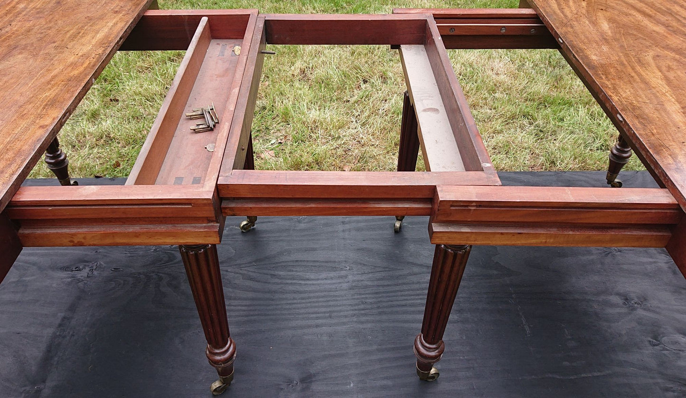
Query: Please report the distance between the lens and the surface at (499, 317). Use metres. No need to be exact. Leave out the unit.
Result: 2.4
Query: camera to the wooden batten located at (343, 184) distance pls
Use metres. No need to be exact. Leave out the unit.
Result: 1.6
Query: distance camera the turned fluted leg located at (211, 309)
Use metres. No need to be exact. Leave out the unit.
Result: 1.8
Query: How far is the surface at (499, 317) away from the surface at (155, 198)? Use metres. No need to be exact. Leave out the unit.
Result: 1.4
